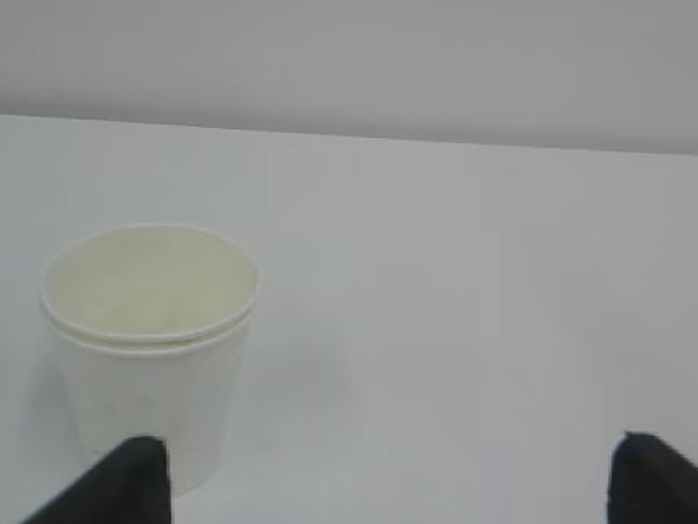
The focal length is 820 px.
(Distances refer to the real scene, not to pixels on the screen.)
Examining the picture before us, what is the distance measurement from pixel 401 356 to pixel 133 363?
16.9 cm

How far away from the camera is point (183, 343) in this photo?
272mm

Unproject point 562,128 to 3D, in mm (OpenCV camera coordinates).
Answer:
(172, -107, 658)

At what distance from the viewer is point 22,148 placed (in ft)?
1.734

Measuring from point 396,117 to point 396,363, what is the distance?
278 millimetres

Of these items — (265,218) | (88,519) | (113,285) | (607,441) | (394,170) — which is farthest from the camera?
(394,170)

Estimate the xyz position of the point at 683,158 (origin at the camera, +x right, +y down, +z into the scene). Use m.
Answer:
(0.271, -0.083, 0.658)

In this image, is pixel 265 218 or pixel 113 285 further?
pixel 265 218

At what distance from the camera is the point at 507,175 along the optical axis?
592 mm

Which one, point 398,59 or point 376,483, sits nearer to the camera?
point 376,483

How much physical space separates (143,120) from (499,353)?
1.076 ft

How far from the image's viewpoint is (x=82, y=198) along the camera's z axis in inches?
19.30

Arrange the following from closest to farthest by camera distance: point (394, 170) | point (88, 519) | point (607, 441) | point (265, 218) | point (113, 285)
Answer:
point (88, 519) < point (113, 285) < point (607, 441) < point (265, 218) < point (394, 170)

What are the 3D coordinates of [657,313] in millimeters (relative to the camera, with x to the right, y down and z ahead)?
(178, 30, 466)

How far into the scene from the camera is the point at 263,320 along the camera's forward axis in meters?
0.419

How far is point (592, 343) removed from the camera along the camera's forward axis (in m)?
0.435

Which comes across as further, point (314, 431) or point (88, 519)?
point (314, 431)

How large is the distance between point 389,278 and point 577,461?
0.499 ft

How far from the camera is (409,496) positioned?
0.333 meters

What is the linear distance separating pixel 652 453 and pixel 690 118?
2.054ft

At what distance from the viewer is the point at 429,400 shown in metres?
0.383

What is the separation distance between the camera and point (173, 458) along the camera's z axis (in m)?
0.306

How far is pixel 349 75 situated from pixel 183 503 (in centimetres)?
37.1
